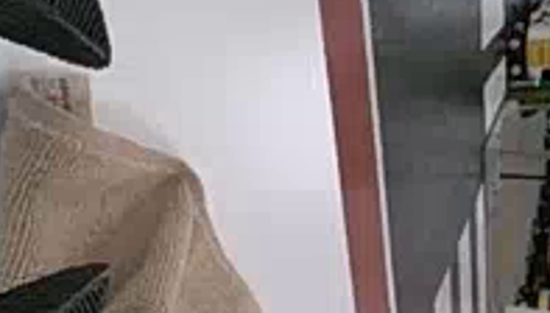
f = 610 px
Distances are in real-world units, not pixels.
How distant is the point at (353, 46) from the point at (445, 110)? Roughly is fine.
2.1 m
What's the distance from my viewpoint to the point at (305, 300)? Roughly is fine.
0.5 m
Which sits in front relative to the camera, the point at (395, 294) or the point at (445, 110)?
the point at (395, 294)
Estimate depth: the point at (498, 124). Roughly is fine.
7.1 m
